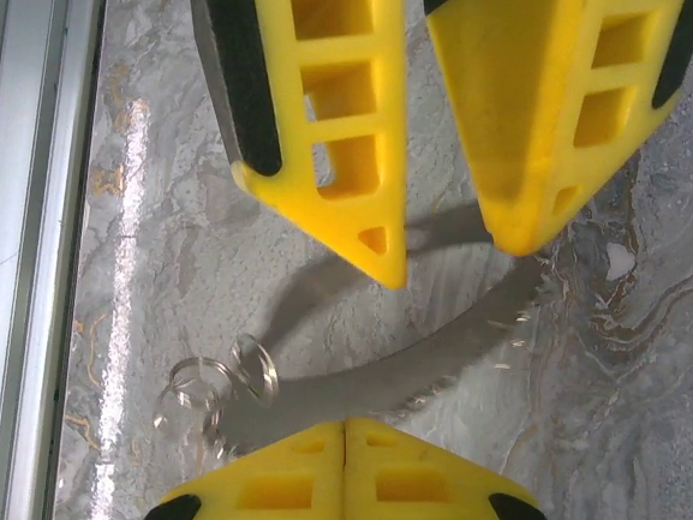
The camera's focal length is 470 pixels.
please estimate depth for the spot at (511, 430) About 24.9 centimetres from the camera.
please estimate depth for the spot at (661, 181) About 27.8 centimetres from the camera.
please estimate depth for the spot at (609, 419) About 25.8 centimetres from the camera.
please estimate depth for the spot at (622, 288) About 26.7 centimetres from the camera.
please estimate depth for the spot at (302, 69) About 6.3 centimetres from the camera.
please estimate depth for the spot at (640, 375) About 26.3 centimetres from the camera.
